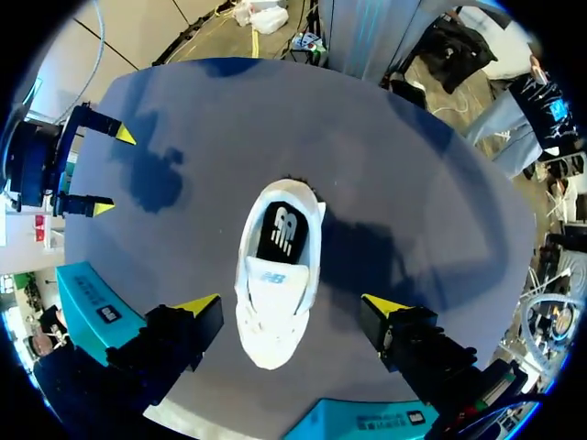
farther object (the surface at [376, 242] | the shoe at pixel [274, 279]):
surface at [376, 242]
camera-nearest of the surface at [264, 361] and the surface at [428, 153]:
surface at [264, 361]
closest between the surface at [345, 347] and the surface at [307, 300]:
surface at [307, 300]
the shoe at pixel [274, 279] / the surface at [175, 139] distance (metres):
0.333
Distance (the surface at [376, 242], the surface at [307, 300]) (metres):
0.155
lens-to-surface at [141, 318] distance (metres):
0.319
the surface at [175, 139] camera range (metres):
0.311
